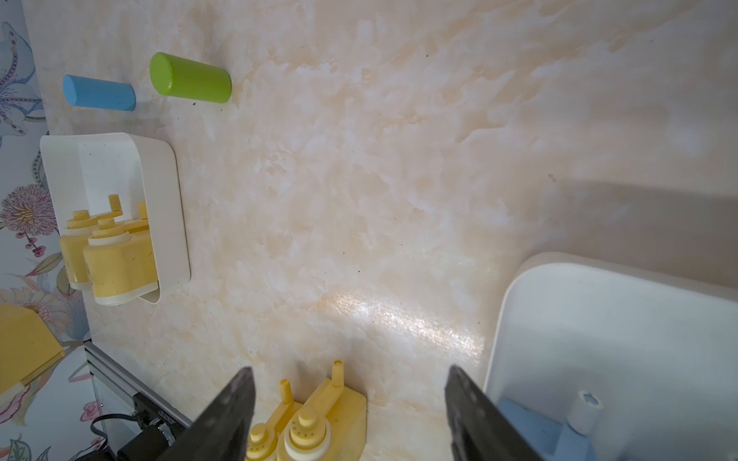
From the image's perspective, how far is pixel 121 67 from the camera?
324 millimetres

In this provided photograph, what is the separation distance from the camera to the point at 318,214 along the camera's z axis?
0.246m

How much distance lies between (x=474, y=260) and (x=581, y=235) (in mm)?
60

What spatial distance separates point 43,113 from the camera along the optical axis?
46.6cm

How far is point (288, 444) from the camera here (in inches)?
8.09

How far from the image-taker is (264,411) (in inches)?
13.37

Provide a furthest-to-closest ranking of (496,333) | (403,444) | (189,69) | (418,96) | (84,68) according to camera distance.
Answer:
(84,68)
(403,444)
(189,69)
(418,96)
(496,333)

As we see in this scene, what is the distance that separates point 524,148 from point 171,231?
0.355 m

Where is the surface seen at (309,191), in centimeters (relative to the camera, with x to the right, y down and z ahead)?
(-5.3, -3.2, 24.5)

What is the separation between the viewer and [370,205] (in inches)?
8.82

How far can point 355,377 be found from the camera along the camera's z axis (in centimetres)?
26.6

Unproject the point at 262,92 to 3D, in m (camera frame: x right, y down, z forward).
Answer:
(-0.096, -0.114, 0.244)

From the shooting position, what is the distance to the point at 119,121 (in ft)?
1.145

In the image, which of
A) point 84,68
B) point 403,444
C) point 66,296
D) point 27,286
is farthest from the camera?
point 66,296

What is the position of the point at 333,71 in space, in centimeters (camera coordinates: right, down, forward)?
(-2.8, -11.3, 21.3)

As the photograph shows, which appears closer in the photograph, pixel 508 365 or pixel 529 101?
pixel 529 101

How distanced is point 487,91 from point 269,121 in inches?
6.98

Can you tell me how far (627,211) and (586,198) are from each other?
0.76 inches

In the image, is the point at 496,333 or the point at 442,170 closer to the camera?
the point at 496,333

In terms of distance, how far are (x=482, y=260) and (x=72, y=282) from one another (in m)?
0.428

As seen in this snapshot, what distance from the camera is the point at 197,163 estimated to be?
0.299 metres

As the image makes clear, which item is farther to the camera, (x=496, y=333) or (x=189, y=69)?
(x=189, y=69)

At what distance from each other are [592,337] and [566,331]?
1.3cm
